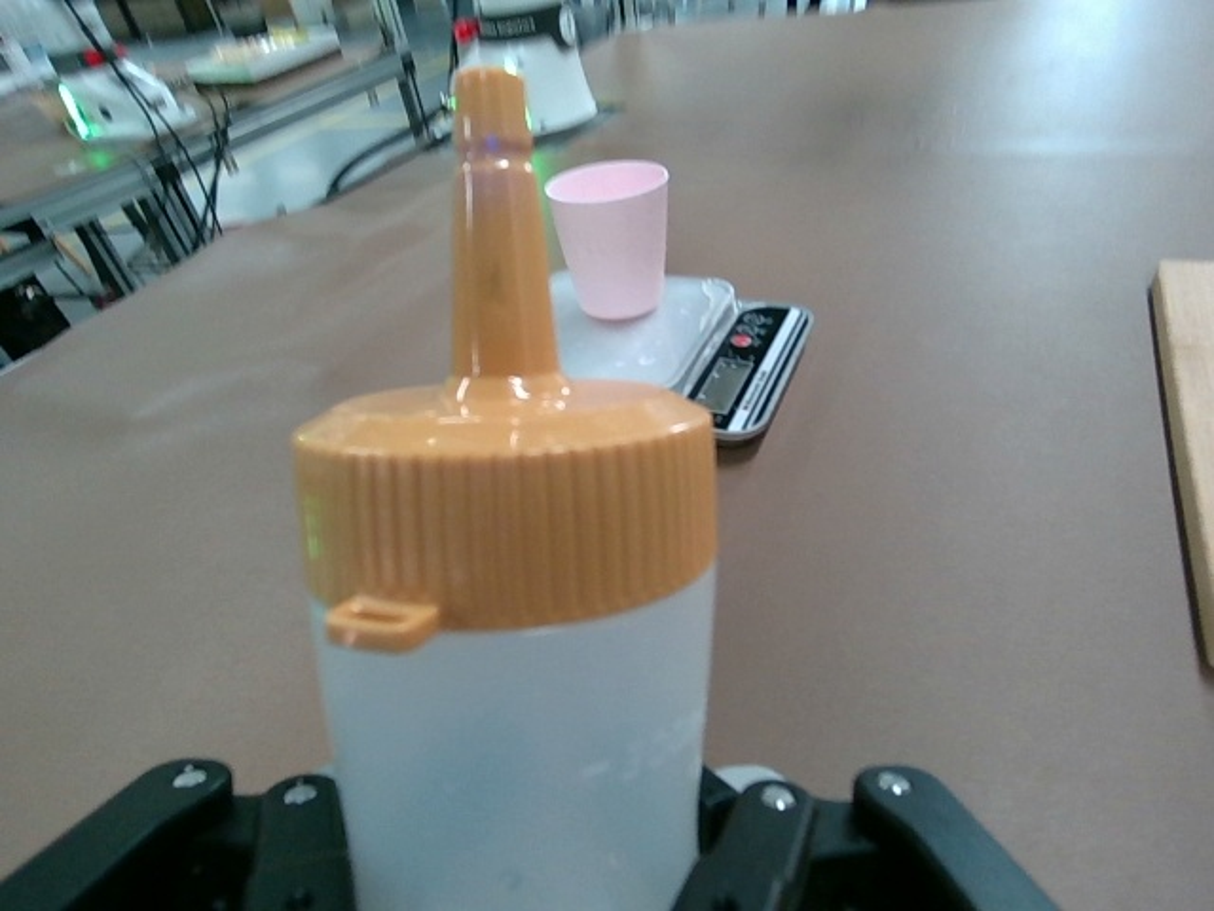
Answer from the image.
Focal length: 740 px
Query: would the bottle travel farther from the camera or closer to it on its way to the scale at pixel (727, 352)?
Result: farther
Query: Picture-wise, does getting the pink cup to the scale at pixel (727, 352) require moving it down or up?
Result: down
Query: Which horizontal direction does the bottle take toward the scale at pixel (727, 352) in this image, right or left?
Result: right
